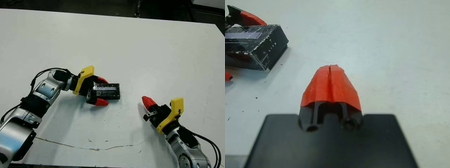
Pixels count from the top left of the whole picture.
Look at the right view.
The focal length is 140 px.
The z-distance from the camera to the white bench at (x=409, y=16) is 18.2 cm.
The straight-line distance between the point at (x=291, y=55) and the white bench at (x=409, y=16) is 15.7 cm.
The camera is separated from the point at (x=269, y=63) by 16.0 cm.
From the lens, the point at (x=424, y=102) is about 11.1 cm away.
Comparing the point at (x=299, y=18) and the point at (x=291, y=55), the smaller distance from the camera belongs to the point at (x=291, y=55).
